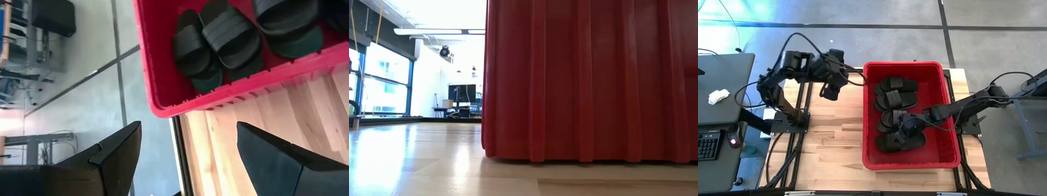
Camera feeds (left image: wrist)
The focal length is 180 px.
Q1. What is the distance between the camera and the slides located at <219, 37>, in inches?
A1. The slides located at <219, 37> sits about 15.8 in away.

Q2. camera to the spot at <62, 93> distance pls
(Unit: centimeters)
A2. Close to 310.1 cm.

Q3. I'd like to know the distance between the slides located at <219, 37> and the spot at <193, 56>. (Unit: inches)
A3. 3.2 in

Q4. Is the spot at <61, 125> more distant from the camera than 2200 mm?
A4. yes

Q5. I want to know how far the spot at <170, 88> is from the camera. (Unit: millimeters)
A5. Roughly 473 mm from the viewpoint.

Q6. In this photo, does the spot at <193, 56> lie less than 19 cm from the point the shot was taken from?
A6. no

